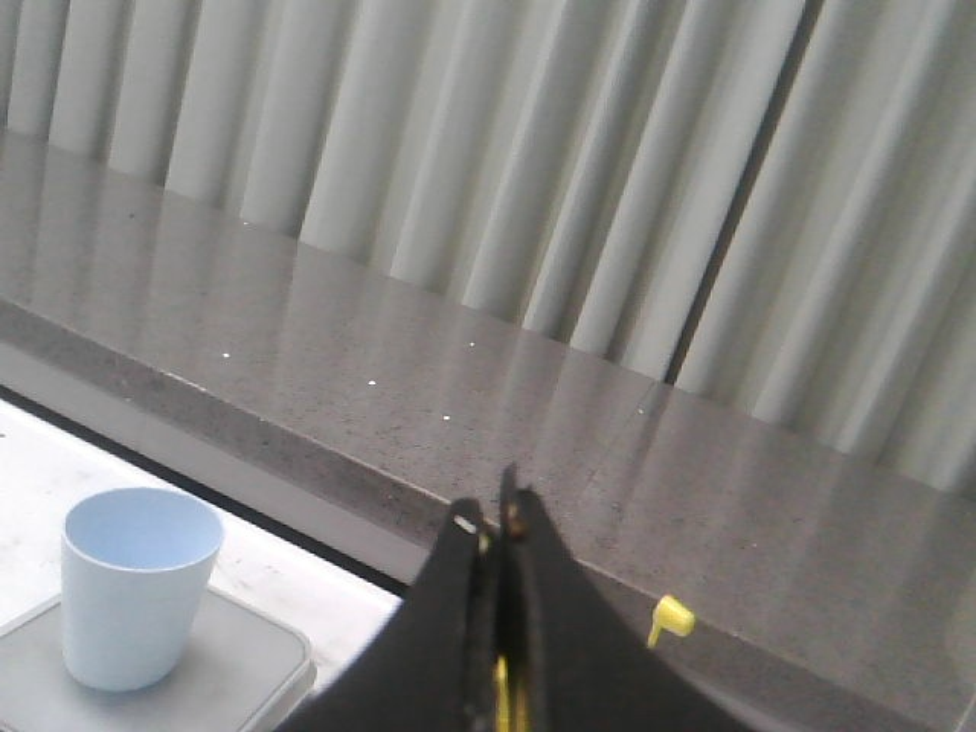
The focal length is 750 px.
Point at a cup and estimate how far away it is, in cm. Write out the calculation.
Pixel: (141, 548)
Edges: (142, 488), (142, 687)
Apparent size = 687 - 488 = 199 px
True size ~ 9.9 cm
Distance = focal length * true size / apparent size = 750 * 9.9 / 199 = 37.3 cm
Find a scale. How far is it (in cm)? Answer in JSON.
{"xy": [246, 671], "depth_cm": 42.2}
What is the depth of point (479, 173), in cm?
122.9
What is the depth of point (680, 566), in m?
0.58
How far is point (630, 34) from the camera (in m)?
1.06
